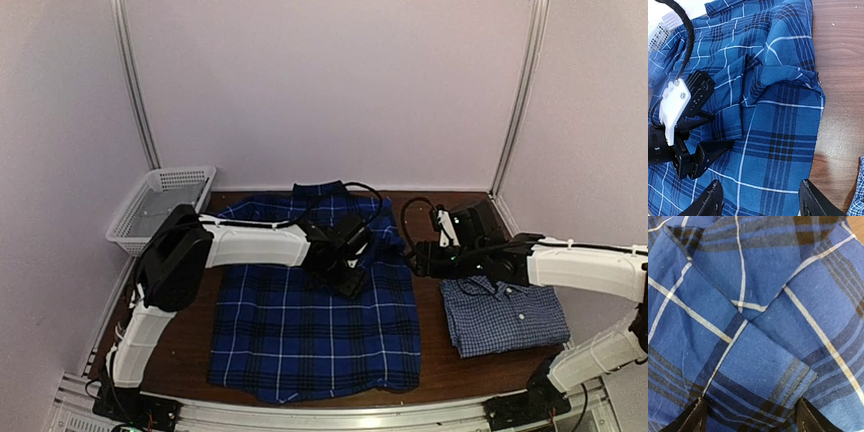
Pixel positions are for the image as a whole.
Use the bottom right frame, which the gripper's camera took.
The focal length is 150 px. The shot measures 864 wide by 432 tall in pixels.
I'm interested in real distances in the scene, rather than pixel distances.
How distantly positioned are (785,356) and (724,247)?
0.08 meters

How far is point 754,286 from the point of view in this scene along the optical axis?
0.310 ft

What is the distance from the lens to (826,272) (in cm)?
9.1

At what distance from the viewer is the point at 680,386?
87mm

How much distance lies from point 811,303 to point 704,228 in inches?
3.84

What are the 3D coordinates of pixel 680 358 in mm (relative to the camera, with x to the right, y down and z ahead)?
(-49, 22, 87)

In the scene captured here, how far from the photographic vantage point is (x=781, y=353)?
8.7 cm

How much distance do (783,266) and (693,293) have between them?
6.0 cm

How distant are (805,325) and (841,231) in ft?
0.33

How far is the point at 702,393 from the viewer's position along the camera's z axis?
8.5 centimetres

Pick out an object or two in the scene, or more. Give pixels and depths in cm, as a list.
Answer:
- plaid shirt (737, 328): 8.9 cm

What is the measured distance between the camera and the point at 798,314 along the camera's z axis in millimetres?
91

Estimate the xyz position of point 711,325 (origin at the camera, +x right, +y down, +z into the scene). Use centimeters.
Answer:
(-2.7, 0.1, 8.9)

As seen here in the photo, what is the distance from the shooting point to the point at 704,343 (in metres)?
0.09

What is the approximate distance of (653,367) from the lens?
0.09 meters
